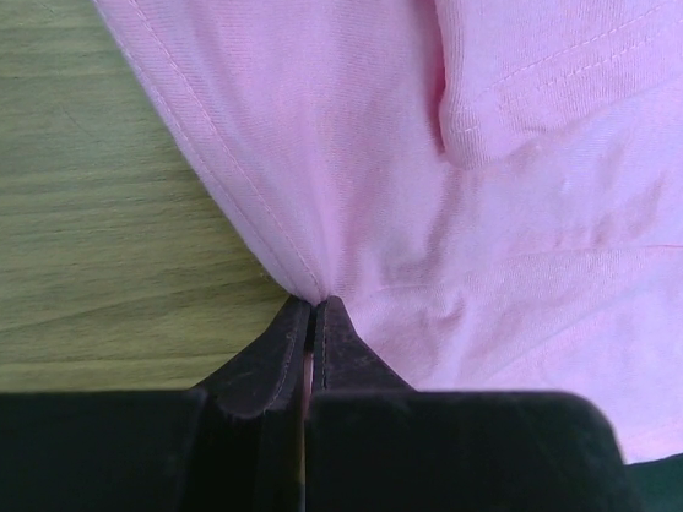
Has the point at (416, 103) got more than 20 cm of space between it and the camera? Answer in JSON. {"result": false}
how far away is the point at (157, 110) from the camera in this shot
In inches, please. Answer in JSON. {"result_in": 4.6}
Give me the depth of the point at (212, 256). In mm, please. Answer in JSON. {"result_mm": 144}
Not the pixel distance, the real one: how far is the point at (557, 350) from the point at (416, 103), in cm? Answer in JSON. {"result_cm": 11.6}
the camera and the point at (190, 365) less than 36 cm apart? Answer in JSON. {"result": true}
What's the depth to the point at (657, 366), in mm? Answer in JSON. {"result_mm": 202}
